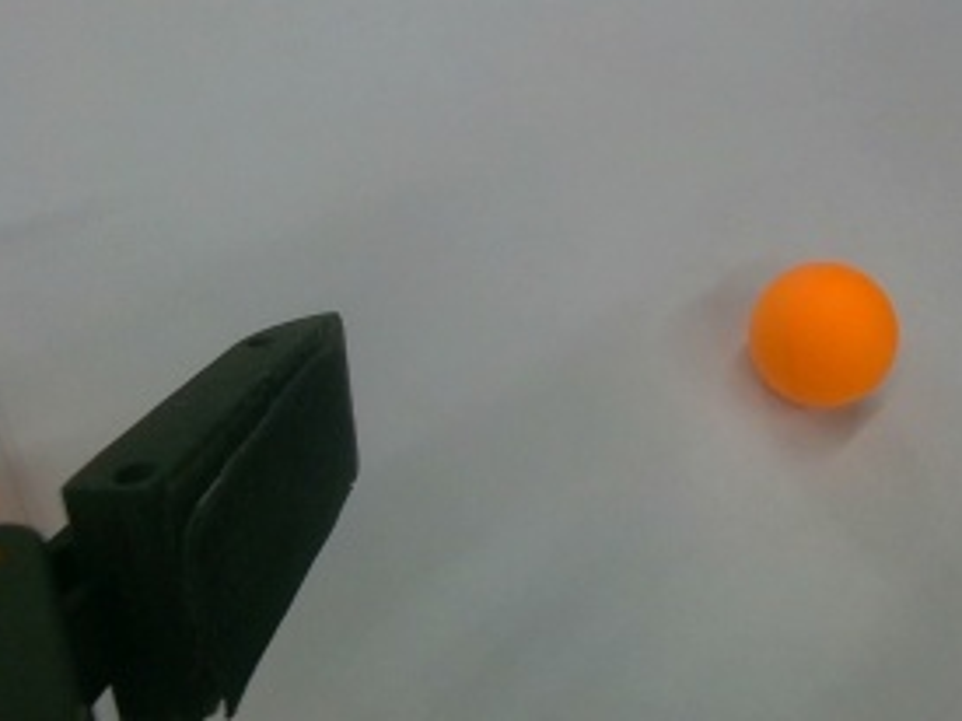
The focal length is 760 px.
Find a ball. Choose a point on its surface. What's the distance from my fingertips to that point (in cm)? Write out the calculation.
Where the fingertips would meet: pixel (663, 351), depth ≈ 11.4 cm
Ball: pixel (827, 334), depth ≈ 19.6 cm
Ahead = object depth - fingertip depth = 19.6 - 11.4 = 8.2 cm
Right of the fingertips ≈ 4.9 cm
Down from the fingertips ≈ 0.1 cm
Distance = sqrt(ahead^2 + right^2 + down^2) = sqrt(8.2^2 + 4.9^2 + 0.1^2) = 9.6 cm
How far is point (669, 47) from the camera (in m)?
0.312
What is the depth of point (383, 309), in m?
0.215
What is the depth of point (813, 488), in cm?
20.7
